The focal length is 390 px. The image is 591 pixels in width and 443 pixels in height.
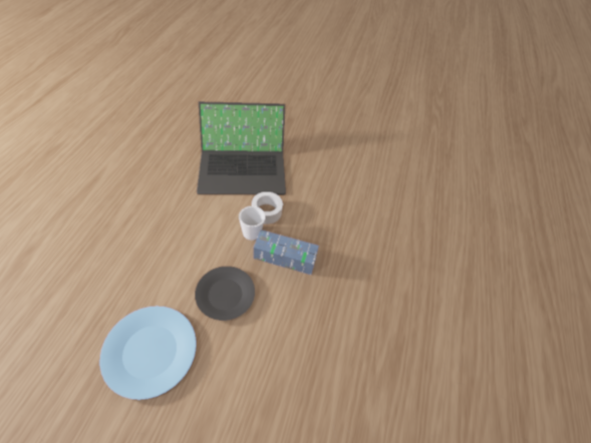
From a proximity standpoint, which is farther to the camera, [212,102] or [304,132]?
[304,132]

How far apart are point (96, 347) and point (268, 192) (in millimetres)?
703

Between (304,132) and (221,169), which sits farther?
(304,132)

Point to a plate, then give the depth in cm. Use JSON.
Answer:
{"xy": [225, 293], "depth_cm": 118.7}

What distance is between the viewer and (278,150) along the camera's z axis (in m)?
1.561

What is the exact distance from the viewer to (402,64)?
2.092 metres

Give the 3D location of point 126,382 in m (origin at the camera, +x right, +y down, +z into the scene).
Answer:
(-0.430, 0.409, 1.007)

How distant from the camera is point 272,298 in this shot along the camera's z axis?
1.196m

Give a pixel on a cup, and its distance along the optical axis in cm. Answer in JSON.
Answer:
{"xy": [251, 218], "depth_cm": 132.2}

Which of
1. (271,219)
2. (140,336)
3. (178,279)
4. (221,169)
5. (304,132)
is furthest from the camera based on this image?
(304,132)

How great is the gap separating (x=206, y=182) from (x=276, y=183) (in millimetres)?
261

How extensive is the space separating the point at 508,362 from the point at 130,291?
1.110 metres

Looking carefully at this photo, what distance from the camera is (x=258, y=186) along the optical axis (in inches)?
56.96

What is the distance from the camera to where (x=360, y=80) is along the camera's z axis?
196.2cm

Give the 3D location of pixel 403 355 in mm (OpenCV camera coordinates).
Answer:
(304, 375, 1129)

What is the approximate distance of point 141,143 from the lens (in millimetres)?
1547

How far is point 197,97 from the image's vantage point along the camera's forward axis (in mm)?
1761

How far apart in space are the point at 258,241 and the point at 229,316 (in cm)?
24.4

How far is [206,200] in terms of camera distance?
140.0cm
